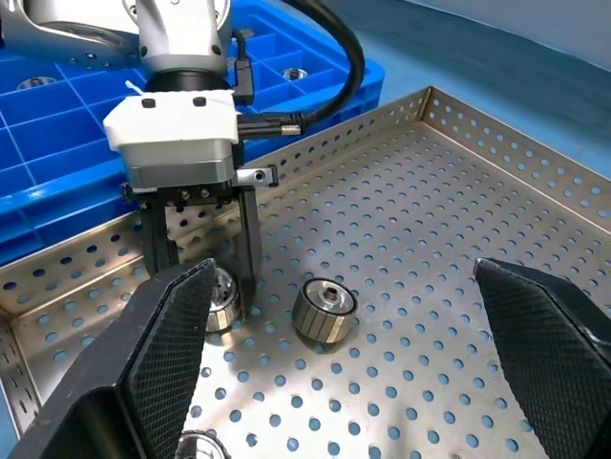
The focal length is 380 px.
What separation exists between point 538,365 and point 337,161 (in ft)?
0.951

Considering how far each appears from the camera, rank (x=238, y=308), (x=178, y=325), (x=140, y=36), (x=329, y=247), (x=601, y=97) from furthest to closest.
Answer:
(x=601, y=97), (x=329, y=247), (x=238, y=308), (x=140, y=36), (x=178, y=325)

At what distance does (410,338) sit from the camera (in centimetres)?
23.3

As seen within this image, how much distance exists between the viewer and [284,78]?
0.371 m

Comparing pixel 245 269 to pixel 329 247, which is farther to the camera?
pixel 329 247

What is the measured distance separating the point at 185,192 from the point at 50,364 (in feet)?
0.398

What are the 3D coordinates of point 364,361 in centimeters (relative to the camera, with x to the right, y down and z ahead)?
(3.7, 7.8, 22.2)

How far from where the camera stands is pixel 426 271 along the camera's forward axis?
26.9 centimetres

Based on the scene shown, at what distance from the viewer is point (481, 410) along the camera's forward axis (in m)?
0.206

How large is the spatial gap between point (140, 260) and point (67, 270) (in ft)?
0.146

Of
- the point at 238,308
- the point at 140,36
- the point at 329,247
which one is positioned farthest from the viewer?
the point at 329,247

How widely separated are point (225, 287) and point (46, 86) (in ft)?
0.847

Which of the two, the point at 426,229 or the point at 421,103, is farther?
the point at 421,103

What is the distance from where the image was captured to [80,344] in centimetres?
21.2

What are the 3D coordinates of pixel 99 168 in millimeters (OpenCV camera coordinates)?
(-125, -39, 230)

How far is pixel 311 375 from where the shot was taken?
21.3 cm

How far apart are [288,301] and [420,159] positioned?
20.1 centimetres

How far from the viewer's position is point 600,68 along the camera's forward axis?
52.0 cm

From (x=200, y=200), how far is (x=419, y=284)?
0.158 m

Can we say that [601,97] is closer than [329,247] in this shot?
No

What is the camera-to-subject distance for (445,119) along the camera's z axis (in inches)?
14.99

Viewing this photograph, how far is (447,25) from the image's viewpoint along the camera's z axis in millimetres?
600

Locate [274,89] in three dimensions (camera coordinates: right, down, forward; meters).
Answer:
(-0.026, -0.135, 0.357)
